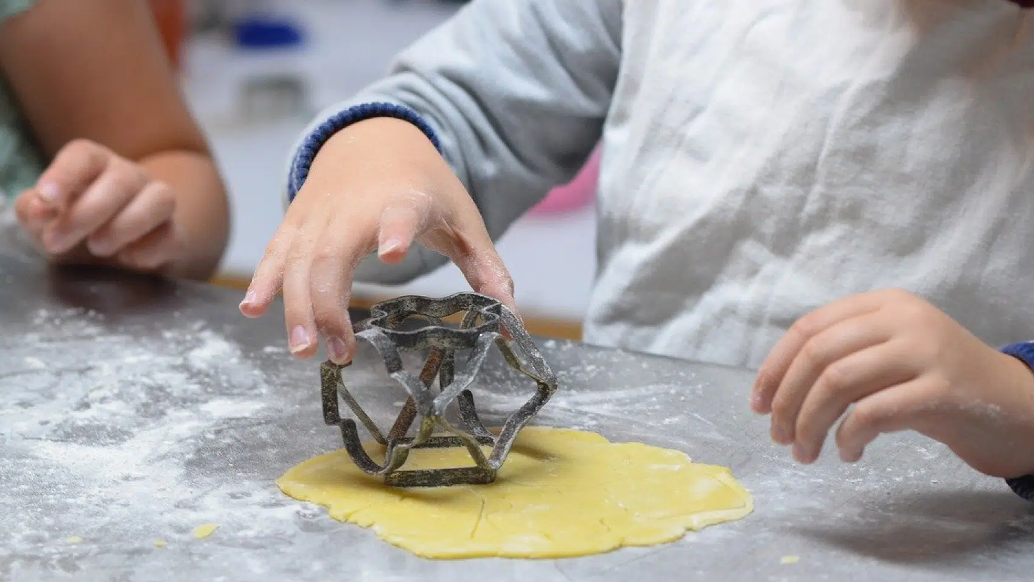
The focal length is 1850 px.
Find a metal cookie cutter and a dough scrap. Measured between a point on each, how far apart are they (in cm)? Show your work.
Metal cookie cutter: pixel (449, 386), depth ≈ 65.1 cm
Dough scrap: pixel (532, 497), depth ≈ 64.6 cm
Offset in the image plane ≈ 4.8 cm
Depth offset = 65.1 - 64.6 = 0.5 cm
Total distance = √(offset in the image plane² + depth offset²) = √(4.8² + 0.5²) = 4.8 cm
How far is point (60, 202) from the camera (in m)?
0.86
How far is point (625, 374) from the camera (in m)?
0.77
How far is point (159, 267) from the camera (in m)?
0.91
